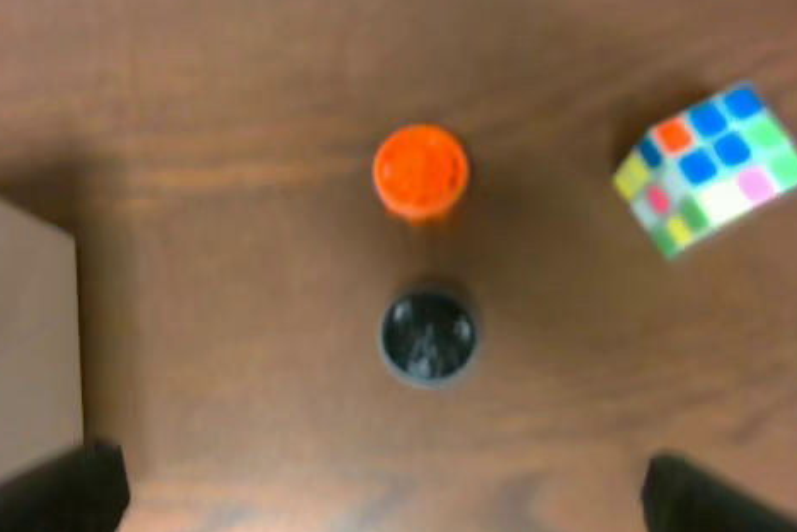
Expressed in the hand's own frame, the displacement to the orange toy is two centimetres right, one centimetre up and twenty-four centimetres forward.
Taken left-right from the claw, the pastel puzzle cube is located sixteen centimetres right.
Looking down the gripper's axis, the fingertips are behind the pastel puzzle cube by nineteen centimetres.
